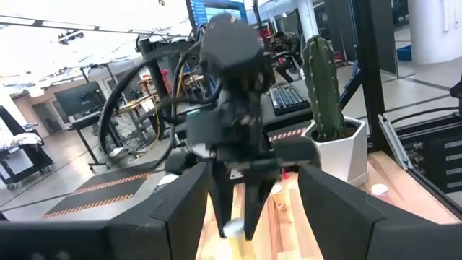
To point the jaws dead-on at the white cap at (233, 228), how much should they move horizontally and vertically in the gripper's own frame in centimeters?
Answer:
left 1.0, down 12.6
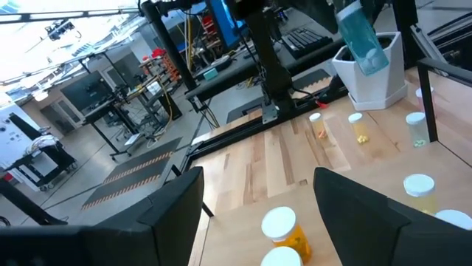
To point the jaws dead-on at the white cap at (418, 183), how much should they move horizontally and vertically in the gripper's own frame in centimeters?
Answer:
right 18.0, down 7.8
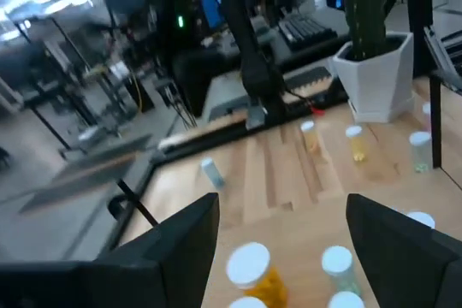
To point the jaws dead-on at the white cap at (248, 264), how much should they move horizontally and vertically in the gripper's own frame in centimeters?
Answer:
left 2.1, down 13.2
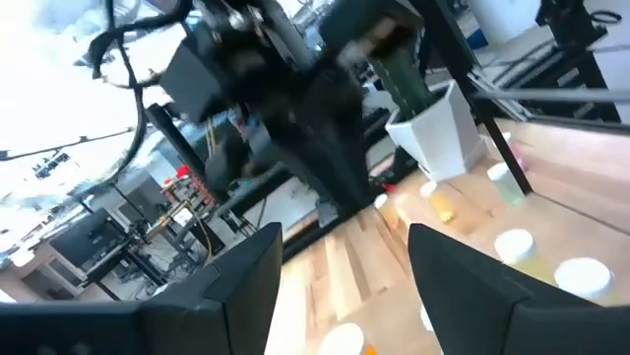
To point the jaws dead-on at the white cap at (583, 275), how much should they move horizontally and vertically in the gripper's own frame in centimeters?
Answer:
right 14.6, down 6.1
